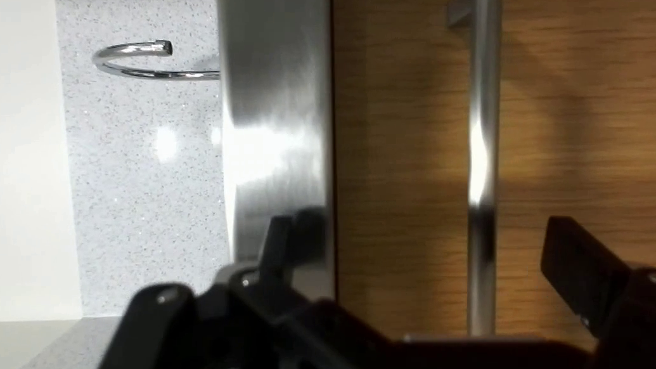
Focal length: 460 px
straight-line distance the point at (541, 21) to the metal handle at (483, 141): 6.3cm
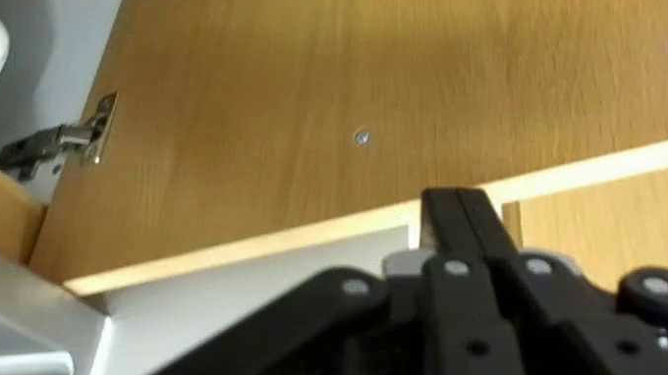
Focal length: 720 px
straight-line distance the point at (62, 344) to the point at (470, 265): 41.9cm
